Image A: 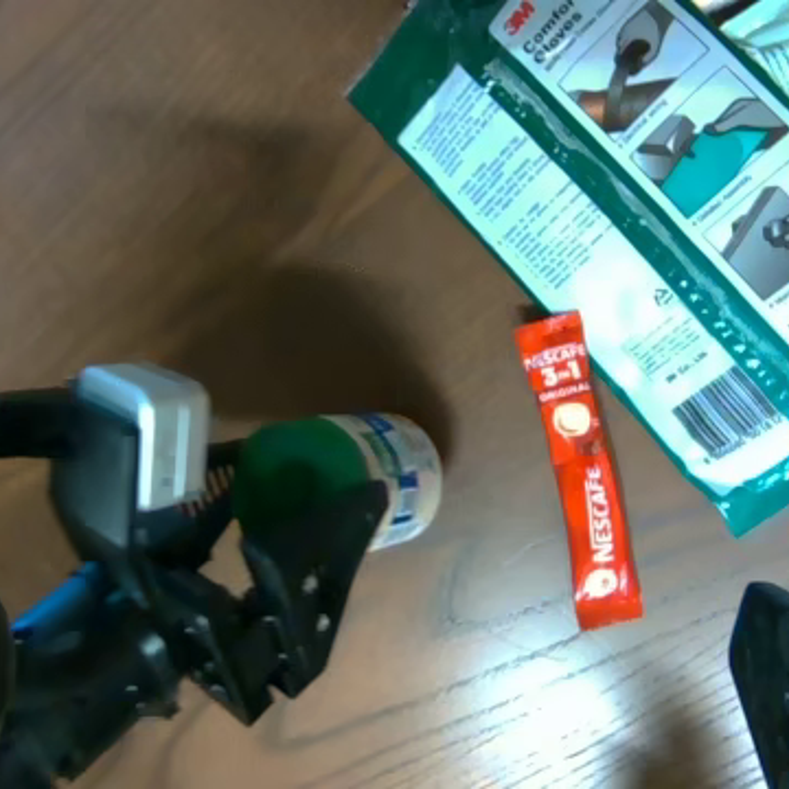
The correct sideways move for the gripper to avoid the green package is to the left.
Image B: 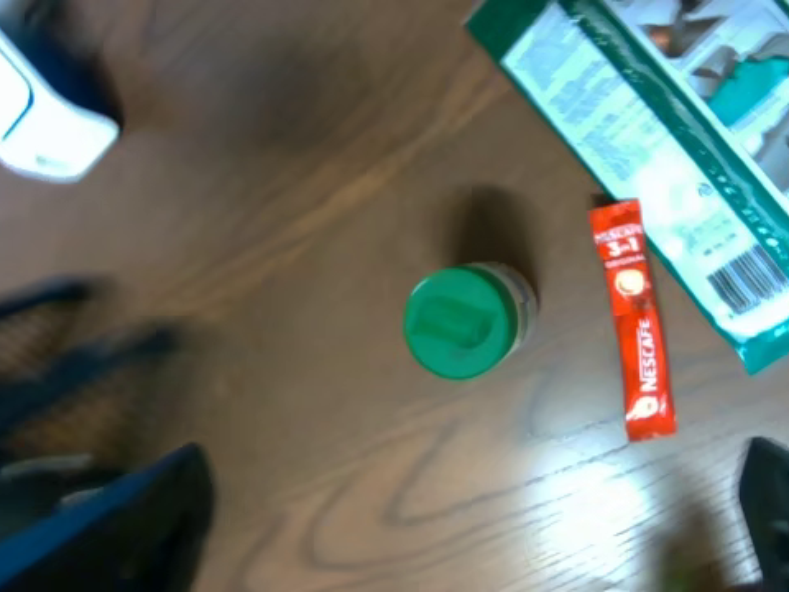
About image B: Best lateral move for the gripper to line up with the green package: right.
